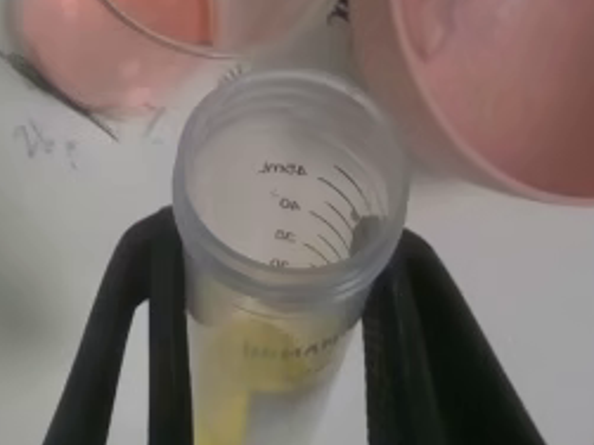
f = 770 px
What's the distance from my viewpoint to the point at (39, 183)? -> about 264 millimetres
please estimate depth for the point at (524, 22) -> about 340 millimetres
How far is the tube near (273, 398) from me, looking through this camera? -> about 128 millimetres
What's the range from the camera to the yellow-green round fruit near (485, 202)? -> I can't answer that: there isn't a yellow-green round fruit in the photo.
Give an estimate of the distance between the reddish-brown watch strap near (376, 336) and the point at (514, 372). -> I can't spot any reddish-brown watch strap.
